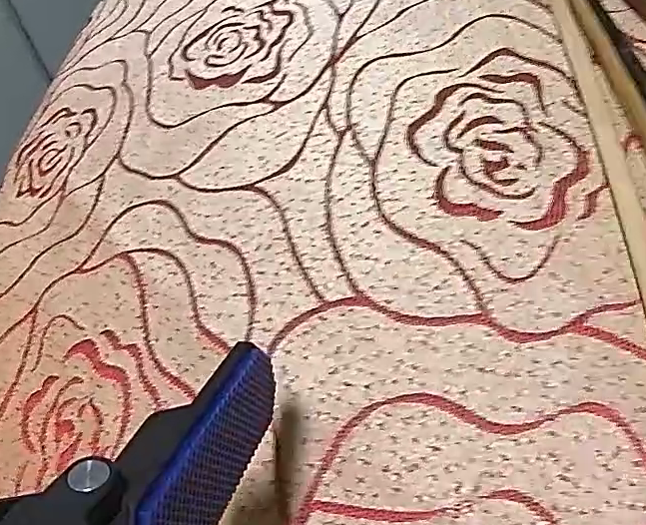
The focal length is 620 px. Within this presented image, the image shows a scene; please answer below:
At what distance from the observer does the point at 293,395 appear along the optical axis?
139mm

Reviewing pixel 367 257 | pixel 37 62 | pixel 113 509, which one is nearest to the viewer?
pixel 113 509

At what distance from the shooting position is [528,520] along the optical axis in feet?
0.343

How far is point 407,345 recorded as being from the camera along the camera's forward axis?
5.42 inches

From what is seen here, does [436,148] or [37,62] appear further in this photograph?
[37,62]

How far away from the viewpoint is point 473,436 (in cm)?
11.9

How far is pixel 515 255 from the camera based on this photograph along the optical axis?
143 mm

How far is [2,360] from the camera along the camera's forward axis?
0.585ft

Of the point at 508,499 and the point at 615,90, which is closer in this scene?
the point at 508,499

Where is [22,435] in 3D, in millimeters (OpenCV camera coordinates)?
(-88, 50, 157)

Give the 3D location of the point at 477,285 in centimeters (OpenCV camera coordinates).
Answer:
(3.6, 0.6, 14.1)

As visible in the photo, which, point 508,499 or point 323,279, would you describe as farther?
point 323,279

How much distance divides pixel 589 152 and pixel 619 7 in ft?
0.275

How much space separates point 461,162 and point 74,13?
0.925 metres

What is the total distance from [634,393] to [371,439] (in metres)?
0.055

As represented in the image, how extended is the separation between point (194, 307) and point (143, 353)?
0.75 inches

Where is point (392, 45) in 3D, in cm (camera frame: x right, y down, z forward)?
(2.4, -8.0, 21.8)

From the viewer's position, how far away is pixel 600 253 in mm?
135

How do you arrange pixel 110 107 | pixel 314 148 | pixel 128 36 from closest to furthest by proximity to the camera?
pixel 314 148, pixel 110 107, pixel 128 36

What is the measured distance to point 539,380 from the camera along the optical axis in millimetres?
121

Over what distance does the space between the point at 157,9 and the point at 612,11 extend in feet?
0.792

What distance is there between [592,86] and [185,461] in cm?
15.7

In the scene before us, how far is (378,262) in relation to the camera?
15.5 cm
